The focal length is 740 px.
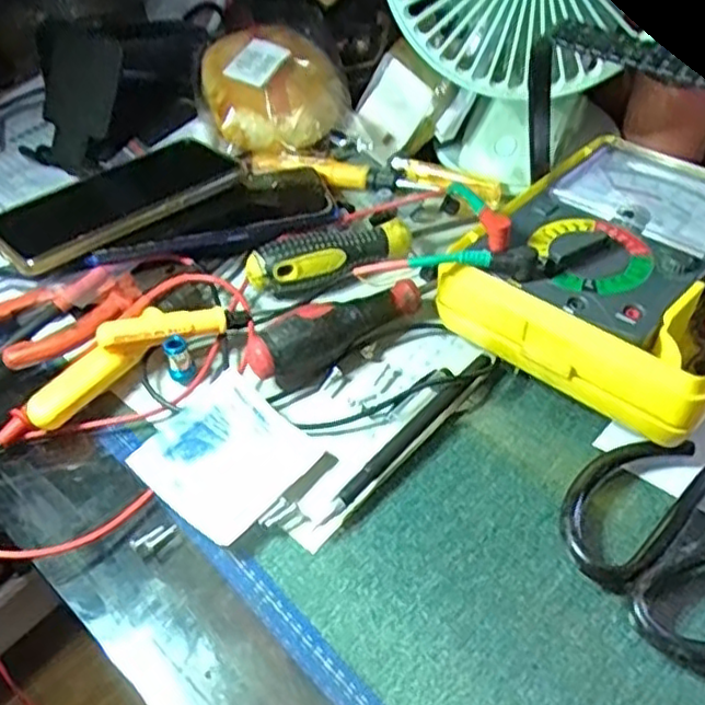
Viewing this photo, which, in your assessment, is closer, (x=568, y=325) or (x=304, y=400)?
(x=568, y=325)

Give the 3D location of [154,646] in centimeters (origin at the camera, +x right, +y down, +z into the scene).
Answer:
(-8.3, 12.3, 30.9)

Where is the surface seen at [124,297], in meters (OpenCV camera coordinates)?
(-0.135, -0.033, 0.436)

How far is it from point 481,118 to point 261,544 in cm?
32.9

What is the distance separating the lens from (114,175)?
20.11 inches

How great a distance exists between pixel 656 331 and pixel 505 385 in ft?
0.29

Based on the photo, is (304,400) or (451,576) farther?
(304,400)

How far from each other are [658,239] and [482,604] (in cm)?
21.1

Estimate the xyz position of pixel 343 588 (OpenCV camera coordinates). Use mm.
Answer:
(-4, 105, 328)

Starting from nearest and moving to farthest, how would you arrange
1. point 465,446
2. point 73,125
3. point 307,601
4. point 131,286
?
point 307,601 < point 465,446 < point 131,286 < point 73,125

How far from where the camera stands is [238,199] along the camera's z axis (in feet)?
1.69

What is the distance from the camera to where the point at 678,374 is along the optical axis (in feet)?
1.06

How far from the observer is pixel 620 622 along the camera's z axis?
311mm

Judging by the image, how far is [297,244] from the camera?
17.86 inches

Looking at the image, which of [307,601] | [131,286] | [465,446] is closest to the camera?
[307,601]

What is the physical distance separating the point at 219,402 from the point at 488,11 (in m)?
0.26

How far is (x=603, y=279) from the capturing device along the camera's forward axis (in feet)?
1.20

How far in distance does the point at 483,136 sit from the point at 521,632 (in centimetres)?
33.3

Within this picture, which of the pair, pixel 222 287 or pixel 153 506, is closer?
pixel 153 506

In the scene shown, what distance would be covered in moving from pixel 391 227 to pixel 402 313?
0.06 m

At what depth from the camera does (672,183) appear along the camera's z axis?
0.43m

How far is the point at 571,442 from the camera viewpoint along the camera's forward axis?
0.38 m

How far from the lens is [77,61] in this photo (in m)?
0.55
